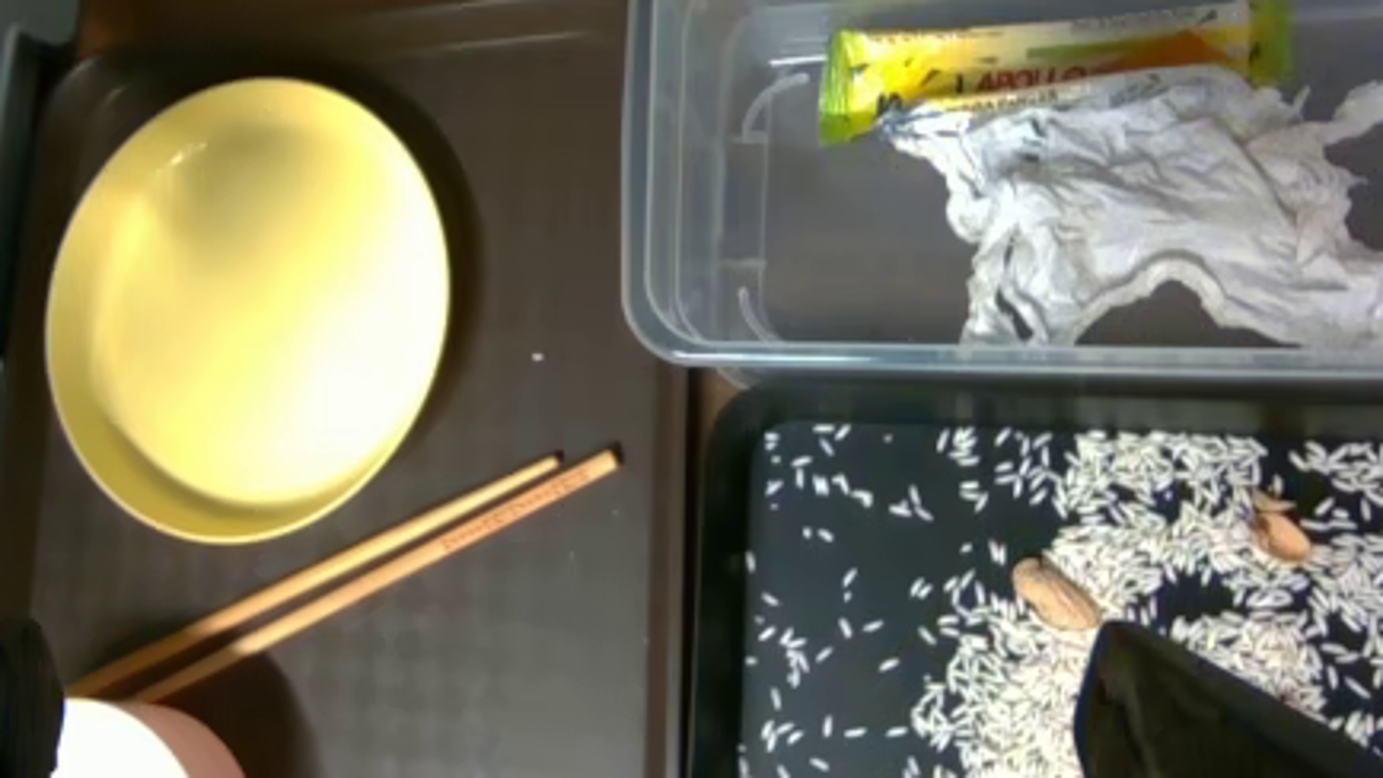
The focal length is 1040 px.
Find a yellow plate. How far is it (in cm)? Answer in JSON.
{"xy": [250, 298], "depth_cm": 42.7}
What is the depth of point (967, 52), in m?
0.327
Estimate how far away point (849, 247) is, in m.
0.353
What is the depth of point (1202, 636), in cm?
30.8
